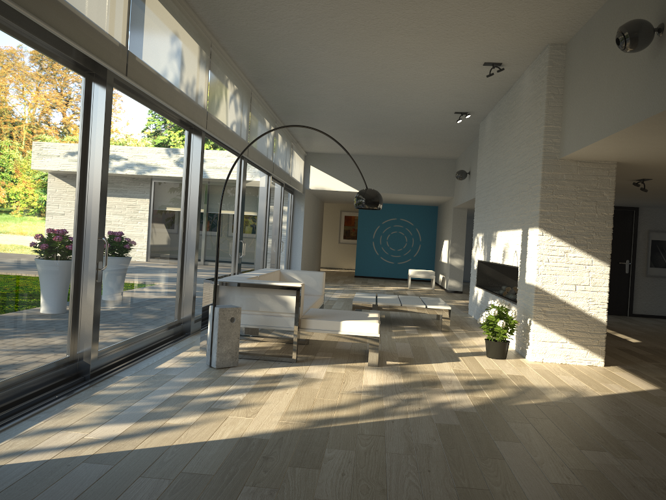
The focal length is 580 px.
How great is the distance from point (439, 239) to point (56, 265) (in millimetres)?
12962

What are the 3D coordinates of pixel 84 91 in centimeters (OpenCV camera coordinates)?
(-169, -103, 393)

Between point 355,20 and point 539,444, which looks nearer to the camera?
point 539,444

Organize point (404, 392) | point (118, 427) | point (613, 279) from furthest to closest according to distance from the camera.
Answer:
point (613, 279), point (404, 392), point (118, 427)

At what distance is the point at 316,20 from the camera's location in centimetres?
529

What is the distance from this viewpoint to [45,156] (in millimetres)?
3522

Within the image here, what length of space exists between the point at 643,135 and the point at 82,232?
4.07m

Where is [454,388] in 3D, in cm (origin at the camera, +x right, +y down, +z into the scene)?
(91, 109, 431)

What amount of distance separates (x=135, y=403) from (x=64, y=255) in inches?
43.6

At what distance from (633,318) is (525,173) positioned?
5519mm

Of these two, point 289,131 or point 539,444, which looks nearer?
point 539,444

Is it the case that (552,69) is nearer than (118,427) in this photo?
No

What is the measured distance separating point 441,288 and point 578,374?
937 cm

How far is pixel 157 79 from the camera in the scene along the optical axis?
4.54m

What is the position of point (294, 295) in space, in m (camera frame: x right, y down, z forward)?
(-0.33, 0.46, 4.94)

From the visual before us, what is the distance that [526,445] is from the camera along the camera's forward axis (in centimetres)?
313

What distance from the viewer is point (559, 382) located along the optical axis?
4713 millimetres

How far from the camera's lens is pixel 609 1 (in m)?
4.47

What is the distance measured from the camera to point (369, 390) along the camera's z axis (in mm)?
4106

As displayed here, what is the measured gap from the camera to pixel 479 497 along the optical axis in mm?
2449

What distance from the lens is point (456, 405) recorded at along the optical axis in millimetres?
3836

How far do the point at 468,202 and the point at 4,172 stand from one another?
9358 mm

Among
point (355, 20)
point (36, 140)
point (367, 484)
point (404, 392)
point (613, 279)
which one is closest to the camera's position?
point (367, 484)
